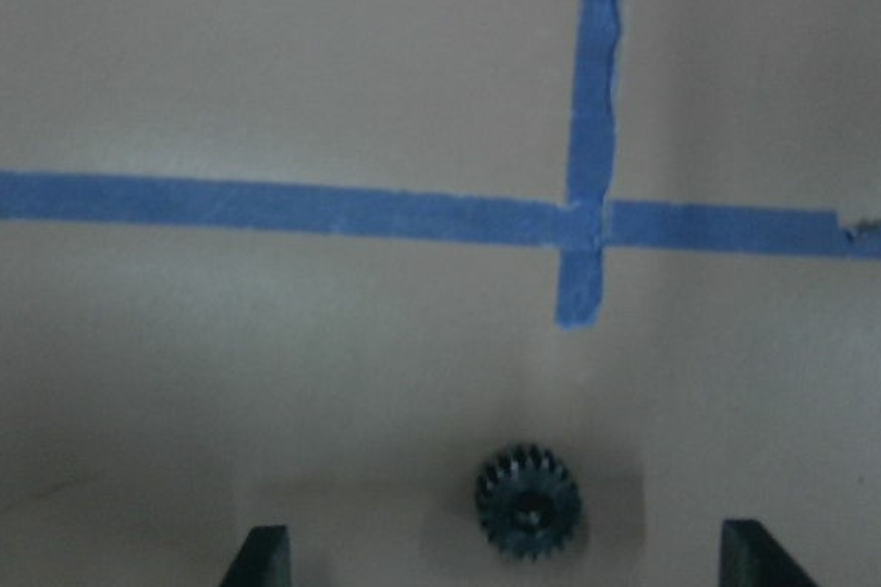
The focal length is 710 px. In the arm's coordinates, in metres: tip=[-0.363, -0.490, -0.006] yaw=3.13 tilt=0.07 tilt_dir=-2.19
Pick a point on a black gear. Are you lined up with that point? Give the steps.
Black gear: pixel (527, 496)
Where the gripper would land: (500, 538)
Gap right in the image ≈ 0.006 m
Gap up in the image ≈ 0.012 m
Image right, in the arm's axes = (cos(yaw), sin(yaw)) = (cos(3.13), sin(3.13)) = (-1.000, 0.012)
Image up, in the arm's axes = (-sin(yaw), cos(yaw)) = (-0.012, -1.000)
Move = gap right · image right + gap up · image up = 0.006 · (-1.000, 0.012) + 0.012 · (-0.012, -1.000) = (-0.006, -0.012) m
New position = tip + move = (-0.363, -0.490) + (-0.006, -0.012) = (-0.369, -0.502) m
Length of the move = √((-0.006)² + (-0.012)²) = 0.013 m
Lined up (within 0.02 m)? 0.013 < 0.02, so yes
